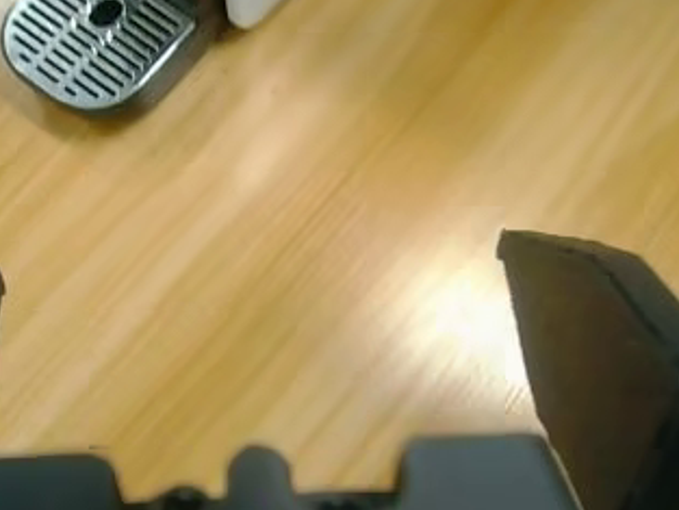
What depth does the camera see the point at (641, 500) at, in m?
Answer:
Looks like 0.087 m.
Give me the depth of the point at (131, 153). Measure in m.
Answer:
Looks like 0.326 m.
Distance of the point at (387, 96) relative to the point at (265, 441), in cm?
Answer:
Approximately 18.6 cm.
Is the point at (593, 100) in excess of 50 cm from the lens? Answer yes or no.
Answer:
No
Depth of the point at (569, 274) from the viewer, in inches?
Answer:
Estimated at 4.2 in.
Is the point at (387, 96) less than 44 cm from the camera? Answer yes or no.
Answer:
Yes
